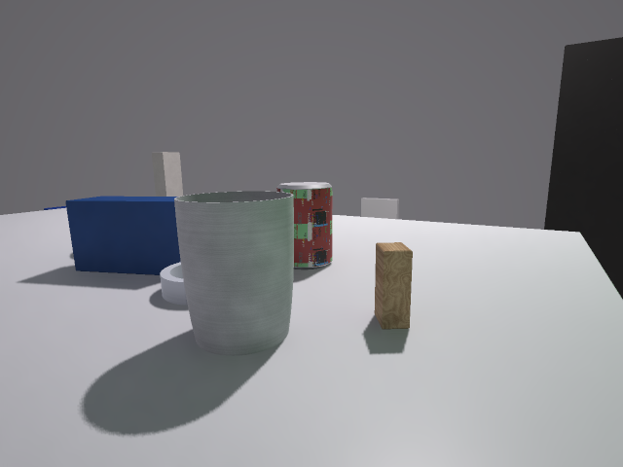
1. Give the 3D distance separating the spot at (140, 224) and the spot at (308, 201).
21.0 cm
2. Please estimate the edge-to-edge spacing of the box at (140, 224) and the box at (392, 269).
25.0 cm
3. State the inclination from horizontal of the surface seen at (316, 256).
90 deg
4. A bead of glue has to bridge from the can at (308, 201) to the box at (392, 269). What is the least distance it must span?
15.1 cm
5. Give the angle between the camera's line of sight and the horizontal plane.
11 deg
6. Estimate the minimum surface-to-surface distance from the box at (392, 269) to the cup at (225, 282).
7.2 cm
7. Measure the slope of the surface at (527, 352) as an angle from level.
0 deg
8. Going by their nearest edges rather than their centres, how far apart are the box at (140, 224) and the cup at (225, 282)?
13.9 cm
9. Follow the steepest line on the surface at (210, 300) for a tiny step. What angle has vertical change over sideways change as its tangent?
86 deg
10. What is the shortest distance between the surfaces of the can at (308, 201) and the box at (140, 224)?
10.4 cm
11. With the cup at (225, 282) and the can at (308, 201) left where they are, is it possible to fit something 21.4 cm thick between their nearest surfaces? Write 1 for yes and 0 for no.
0
